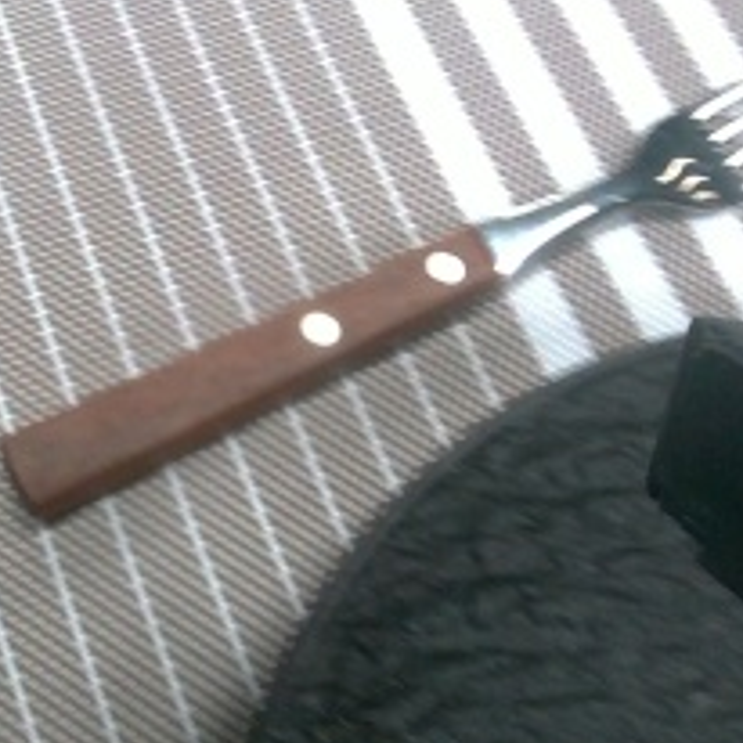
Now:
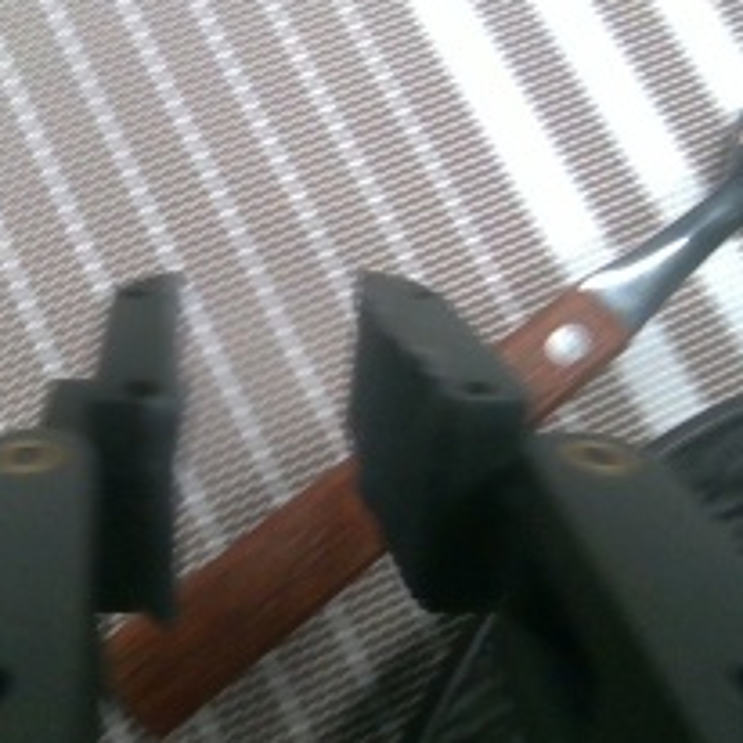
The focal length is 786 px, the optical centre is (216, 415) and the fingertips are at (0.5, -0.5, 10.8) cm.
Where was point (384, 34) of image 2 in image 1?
[338, 39]
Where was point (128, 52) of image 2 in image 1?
[117, 45]
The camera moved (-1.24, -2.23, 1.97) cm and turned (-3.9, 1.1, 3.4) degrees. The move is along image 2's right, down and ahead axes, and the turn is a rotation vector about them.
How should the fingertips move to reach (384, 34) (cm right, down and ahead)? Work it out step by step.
Same point in image 1: (338, 39)
Lens distortion: small
Without the rotation = (338, 39) rotated by (3.9, -1.1, -3.4) degrees = (302, -34)
Parallax in x = 302 - 384 = -82 px
Pixels from centre = 302 - 216 = 86 px
Depth = (focal length * move right - pixels from centre * move ahead) / parallax = (786 * (-1.24) - 86 * 1.97) / (-82) = (-974.64 - 169.42) / (-82) = -1144.06 / (-82) = 14.0 cm
Right of the camera = (x - centre x) * depth / focal length = (384 - 216) * 14.0 / 786 = 3.0 cm
Down from the camera = (y - centre y) * depth / focal length = (34 - 415) * 14.0 / 786 = -6.8 cm
From the fingertips = (right, down, depth) - fingertips = (3.0, -6.8, 14.0) - (0.5, -0.5, 10.8) = (2.5, -6.3, 3.2) cm
Between the fingers? no
